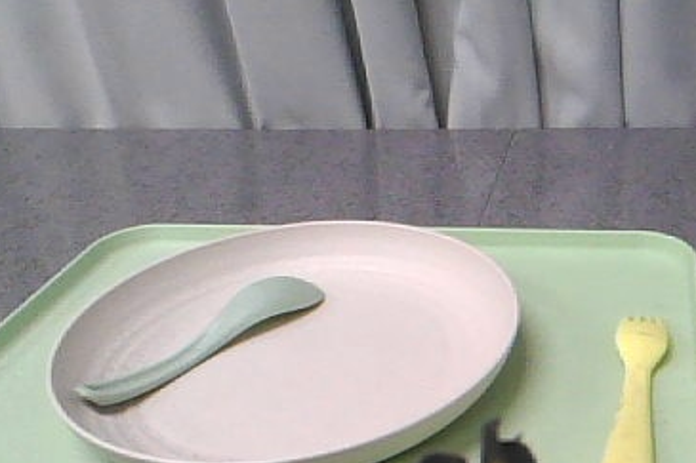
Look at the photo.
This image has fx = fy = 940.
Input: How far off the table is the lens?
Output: 262 millimeters
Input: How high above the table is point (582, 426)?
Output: 0 millimeters
